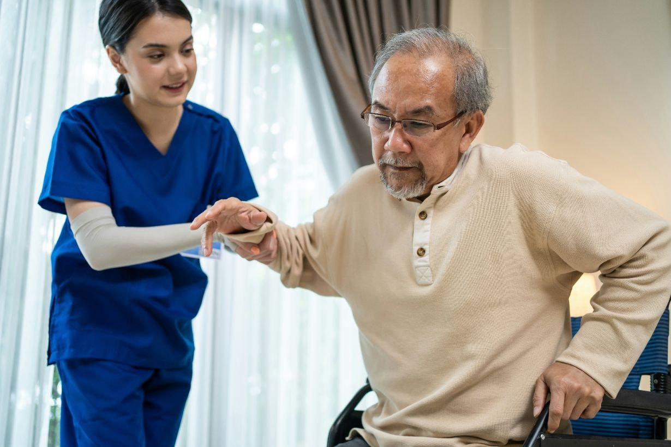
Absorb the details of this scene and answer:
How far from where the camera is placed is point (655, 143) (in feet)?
9.80

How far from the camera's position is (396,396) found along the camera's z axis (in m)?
1.45

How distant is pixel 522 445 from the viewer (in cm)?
134

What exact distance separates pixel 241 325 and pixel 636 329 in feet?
5.65

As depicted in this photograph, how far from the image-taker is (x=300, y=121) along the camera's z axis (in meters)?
2.95

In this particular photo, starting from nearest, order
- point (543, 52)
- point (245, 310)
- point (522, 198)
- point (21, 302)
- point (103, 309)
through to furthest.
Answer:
point (522, 198) < point (103, 309) < point (21, 302) < point (245, 310) < point (543, 52)

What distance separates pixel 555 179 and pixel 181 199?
0.94 m

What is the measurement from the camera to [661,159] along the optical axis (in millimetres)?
2959

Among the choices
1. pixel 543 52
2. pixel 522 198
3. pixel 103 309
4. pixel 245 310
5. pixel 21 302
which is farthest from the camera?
pixel 543 52

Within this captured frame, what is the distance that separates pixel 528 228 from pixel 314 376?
1735 mm

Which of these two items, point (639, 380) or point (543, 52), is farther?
point (543, 52)

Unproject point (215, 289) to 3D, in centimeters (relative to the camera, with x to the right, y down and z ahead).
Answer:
(-47, 26, 262)

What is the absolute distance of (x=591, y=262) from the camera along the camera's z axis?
1312mm

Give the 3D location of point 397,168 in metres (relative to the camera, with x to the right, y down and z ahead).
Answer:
(0.14, -0.12, 1.45)

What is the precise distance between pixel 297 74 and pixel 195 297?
1.51m

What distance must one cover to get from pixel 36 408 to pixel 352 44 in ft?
6.37

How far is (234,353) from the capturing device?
2664mm

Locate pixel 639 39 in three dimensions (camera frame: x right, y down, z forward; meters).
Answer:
(1.40, -0.85, 3.06)

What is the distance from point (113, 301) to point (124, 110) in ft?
1.65

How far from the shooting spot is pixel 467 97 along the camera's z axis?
145cm

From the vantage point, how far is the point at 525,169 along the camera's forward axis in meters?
1.38

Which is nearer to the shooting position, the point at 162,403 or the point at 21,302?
the point at 162,403

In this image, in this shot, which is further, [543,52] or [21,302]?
[543,52]
